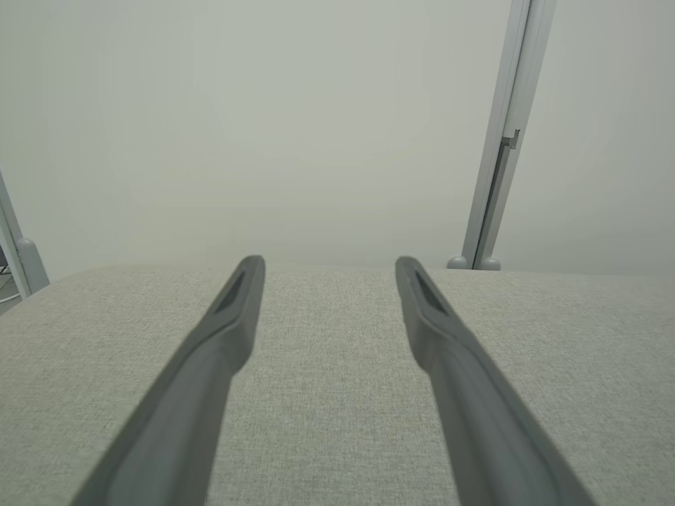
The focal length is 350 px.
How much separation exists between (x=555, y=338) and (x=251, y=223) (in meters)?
0.58

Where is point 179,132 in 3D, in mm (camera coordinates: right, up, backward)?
(-300, 230, -645)

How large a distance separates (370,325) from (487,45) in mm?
522

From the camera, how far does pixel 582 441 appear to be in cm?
21.6

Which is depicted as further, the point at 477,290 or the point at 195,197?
the point at 195,197

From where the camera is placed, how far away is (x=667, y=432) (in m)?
0.22

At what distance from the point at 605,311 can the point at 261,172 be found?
0.58 m

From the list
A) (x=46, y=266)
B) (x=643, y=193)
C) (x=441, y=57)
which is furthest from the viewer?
(x=46, y=266)

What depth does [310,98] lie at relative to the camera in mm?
605

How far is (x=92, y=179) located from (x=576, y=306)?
2.809 feet

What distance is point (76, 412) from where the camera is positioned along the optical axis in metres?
0.24

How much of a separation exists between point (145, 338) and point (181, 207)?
46.9cm

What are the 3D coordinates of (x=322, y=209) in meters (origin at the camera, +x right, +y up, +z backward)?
(-0.031, 0.090, -0.701)

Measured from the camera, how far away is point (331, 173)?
2.186 ft

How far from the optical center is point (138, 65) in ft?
1.95

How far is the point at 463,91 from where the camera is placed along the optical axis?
0.59 metres

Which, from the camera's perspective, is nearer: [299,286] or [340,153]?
[299,286]

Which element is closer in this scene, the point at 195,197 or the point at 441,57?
the point at 441,57

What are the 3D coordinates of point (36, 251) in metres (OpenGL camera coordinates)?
(-0.708, 0.004, -0.793)

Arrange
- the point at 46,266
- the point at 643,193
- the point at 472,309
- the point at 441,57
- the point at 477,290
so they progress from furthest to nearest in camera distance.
the point at 46,266 > the point at 643,193 > the point at 441,57 > the point at 477,290 > the point at 472,309

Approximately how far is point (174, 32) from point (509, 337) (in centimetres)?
67.7

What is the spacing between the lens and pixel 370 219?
2.313ft

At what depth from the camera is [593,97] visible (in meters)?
0.58
